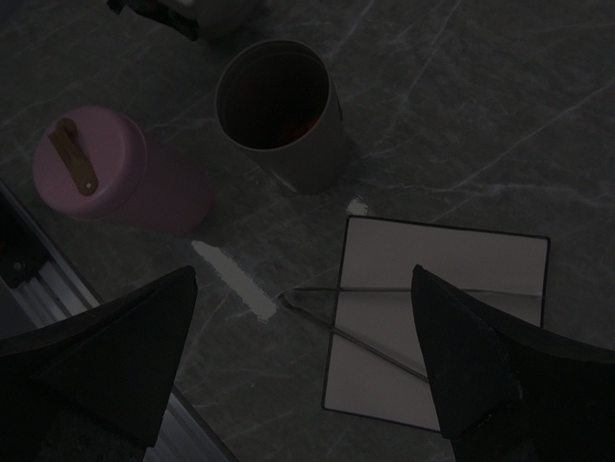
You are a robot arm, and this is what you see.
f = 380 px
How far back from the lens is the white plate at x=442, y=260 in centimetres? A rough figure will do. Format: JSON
{"estimate_cm": 41}
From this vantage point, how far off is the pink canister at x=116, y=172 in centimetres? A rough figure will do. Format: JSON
{"estimate_cm": 33}
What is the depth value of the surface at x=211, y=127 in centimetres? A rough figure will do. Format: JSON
{"estimate_cm": 50}
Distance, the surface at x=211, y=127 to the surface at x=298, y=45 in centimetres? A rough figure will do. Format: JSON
{"estimate_cm": 22}
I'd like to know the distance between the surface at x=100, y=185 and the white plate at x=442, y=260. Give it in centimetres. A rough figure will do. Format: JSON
{"estimate_cm": 35}
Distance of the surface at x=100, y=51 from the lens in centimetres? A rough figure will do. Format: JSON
{"estimate_cm": 56}
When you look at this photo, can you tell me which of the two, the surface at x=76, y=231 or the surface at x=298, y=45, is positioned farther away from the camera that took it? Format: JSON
{"estimate": "surface at x=76, y=231"}
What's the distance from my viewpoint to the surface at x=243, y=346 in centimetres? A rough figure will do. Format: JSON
{"estimate_cm": 45}
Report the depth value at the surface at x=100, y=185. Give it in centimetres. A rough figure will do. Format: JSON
{"estimate_cm": 33}
